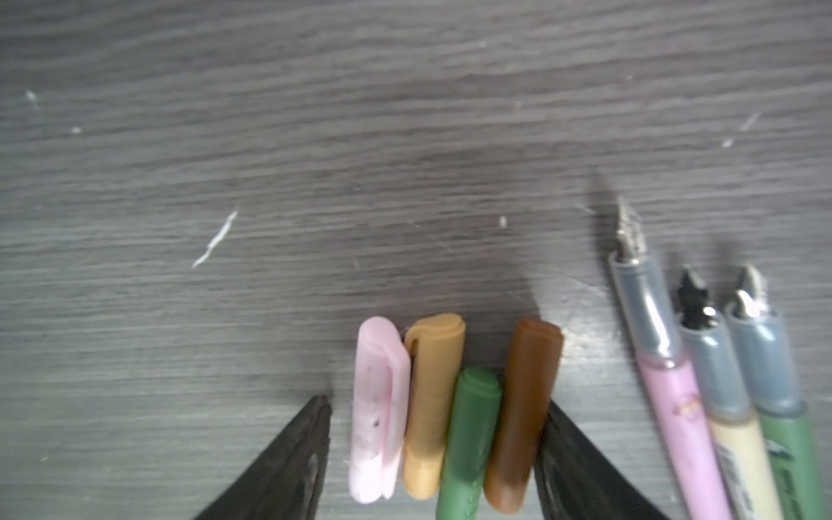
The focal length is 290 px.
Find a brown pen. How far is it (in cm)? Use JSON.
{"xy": [538, 338], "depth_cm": 7.4}
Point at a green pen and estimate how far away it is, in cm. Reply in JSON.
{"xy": [478, 396], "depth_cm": 7.8}
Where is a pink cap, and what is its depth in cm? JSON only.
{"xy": [382, 360], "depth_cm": 8.2}
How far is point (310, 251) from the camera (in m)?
0.085
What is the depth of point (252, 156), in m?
0.079
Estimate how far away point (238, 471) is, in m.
0.112
